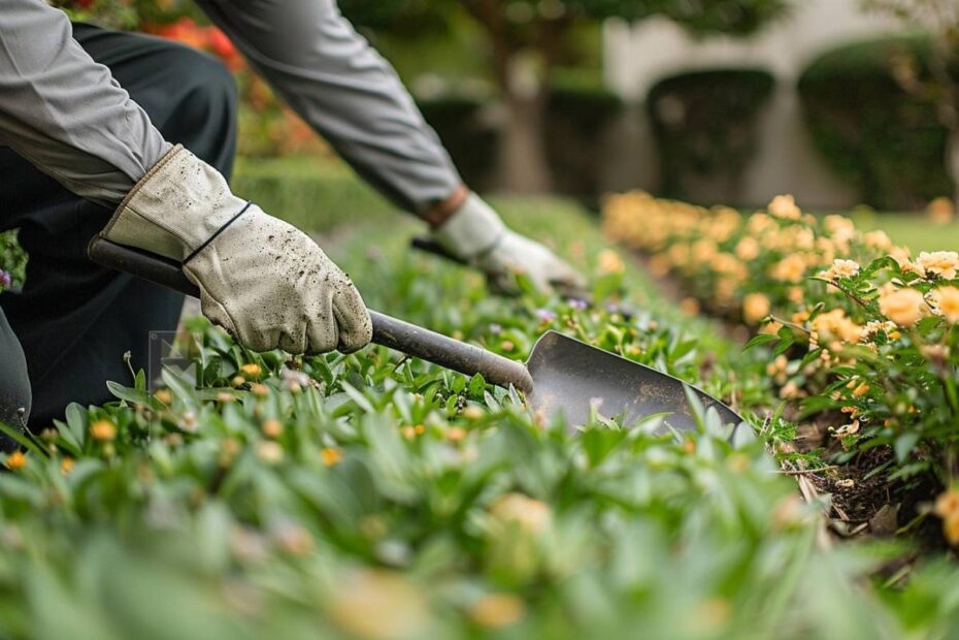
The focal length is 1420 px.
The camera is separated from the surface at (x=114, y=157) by 101.1 cm.
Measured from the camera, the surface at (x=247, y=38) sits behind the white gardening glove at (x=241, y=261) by 31.5 cm.
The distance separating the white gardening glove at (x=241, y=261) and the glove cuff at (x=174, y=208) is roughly 6.1 cm.
